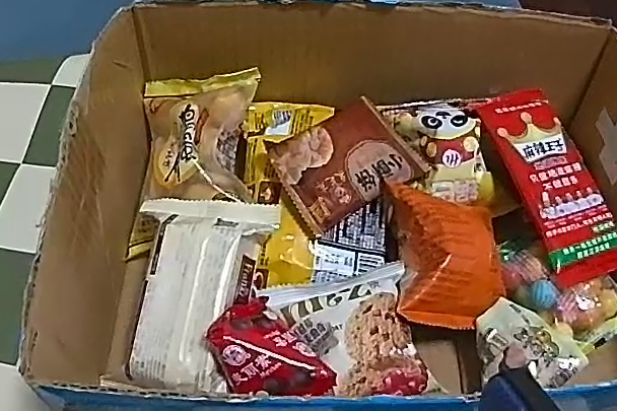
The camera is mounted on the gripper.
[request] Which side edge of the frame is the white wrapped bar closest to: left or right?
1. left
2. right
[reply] 1
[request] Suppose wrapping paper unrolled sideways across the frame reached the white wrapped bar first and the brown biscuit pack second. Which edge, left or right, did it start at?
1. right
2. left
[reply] 2
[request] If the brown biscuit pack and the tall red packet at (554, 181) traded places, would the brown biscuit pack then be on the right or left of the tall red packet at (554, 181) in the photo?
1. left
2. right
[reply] 2
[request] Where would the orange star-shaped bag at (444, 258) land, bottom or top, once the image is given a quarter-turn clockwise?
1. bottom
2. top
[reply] 1
